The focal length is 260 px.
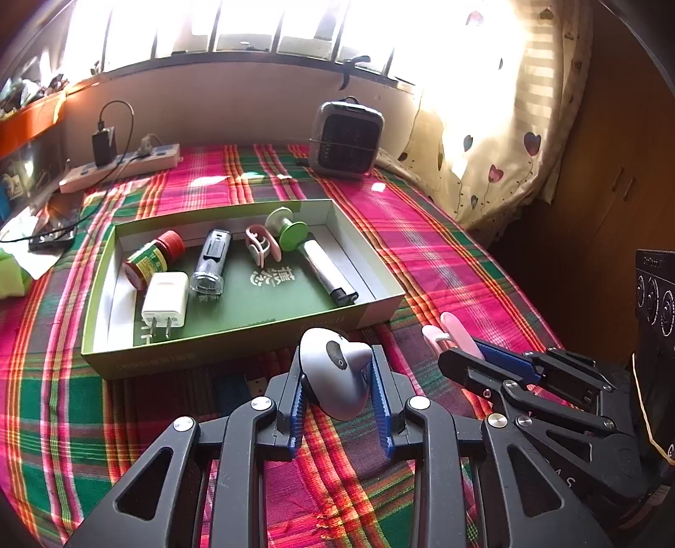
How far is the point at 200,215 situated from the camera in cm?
22.2

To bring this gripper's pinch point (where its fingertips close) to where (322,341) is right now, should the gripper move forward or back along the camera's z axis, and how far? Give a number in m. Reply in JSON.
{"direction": "back", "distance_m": 0.030}

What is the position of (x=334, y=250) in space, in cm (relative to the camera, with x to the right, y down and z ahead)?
(-0.2, -3.8, 27.3)

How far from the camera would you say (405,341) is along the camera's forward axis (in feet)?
0.70

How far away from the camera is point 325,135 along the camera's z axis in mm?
369

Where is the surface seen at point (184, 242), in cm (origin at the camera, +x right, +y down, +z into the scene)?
(-15.1, -4.4, 22.5)

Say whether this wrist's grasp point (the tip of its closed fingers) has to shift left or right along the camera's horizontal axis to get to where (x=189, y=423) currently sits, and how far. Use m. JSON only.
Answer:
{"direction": "left", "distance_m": 0.046}

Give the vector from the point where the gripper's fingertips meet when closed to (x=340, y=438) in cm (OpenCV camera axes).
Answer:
(0.3, 6.2, 1.5)

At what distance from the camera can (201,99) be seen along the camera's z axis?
0.39 metres

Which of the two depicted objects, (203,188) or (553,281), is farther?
(553,281)

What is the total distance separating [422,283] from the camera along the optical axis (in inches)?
10.73

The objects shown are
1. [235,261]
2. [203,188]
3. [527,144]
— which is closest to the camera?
[235,261]

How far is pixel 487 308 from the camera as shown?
0.890 ft

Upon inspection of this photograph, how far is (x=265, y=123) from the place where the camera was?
485 millimetres

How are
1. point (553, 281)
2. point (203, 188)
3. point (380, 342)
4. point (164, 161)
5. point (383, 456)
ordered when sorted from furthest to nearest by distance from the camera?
point (553, 281), point (164, 161), point (203, 188), point (380, 342), point (383, 456)

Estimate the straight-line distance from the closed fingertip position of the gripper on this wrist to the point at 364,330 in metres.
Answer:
0.08

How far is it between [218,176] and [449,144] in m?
0.52

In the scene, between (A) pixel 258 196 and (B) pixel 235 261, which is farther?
(A) pixel 258 196

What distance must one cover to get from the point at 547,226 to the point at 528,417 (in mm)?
966

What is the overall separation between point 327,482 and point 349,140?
0.44 meters

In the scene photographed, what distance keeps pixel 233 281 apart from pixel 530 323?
35.6 cm

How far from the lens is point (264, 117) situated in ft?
1.56

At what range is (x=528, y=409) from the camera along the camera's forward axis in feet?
0.28

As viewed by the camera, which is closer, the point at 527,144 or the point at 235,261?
the point at 235,261

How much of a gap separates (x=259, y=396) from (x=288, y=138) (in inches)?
22.28

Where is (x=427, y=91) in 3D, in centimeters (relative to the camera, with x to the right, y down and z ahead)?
(22.1, -47.6, 47.5)

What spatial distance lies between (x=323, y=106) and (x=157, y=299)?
374mm
